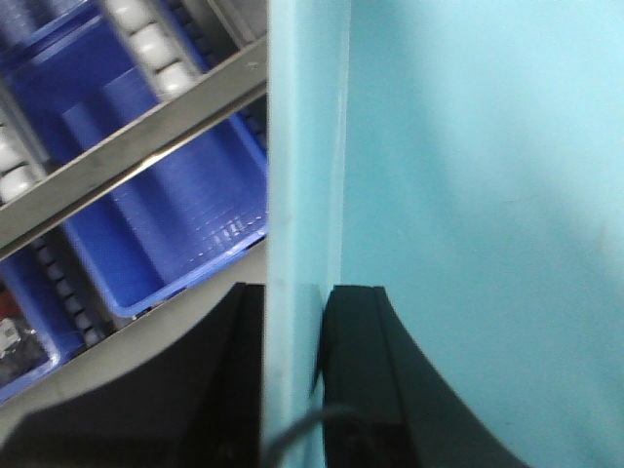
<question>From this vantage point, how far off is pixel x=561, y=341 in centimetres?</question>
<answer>18.2</answer>
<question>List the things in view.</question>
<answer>Light-blue object, dark blue panels, white rollers, metal rail, black gripper fingers</answer>
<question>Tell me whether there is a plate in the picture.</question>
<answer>No, there isn't</answer>
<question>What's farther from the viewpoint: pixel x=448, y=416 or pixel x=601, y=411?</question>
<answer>pixel x=601, y=411</answer>
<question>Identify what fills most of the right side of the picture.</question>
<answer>A smooth light-blue object</answer>
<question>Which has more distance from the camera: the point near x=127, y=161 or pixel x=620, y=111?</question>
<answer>point near x=127, y=161</answer>
